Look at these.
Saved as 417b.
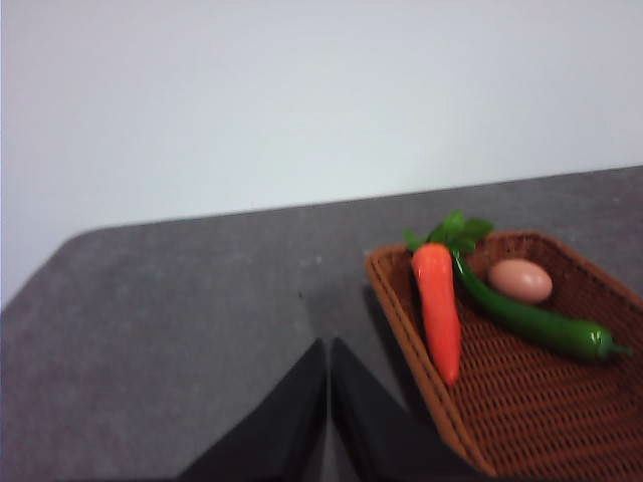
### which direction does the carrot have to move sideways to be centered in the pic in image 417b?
Left

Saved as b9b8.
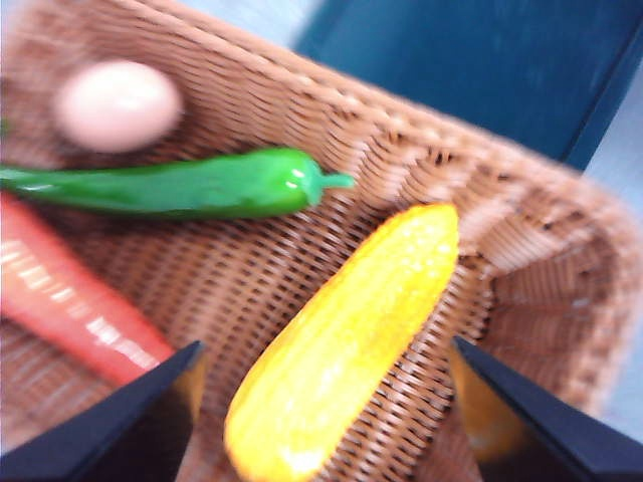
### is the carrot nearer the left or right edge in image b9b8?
Left

